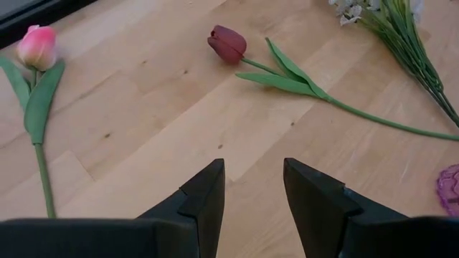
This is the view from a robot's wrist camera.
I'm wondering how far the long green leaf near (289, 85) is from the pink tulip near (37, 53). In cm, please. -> 28.3 cm
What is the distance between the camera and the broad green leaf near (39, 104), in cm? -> 24.9 cm
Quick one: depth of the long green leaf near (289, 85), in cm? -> 27.3 cm
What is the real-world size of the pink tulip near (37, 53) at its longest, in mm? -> 48 mm
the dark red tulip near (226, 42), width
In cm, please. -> 4.5 cm
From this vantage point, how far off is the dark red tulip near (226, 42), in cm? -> 26.8 cm
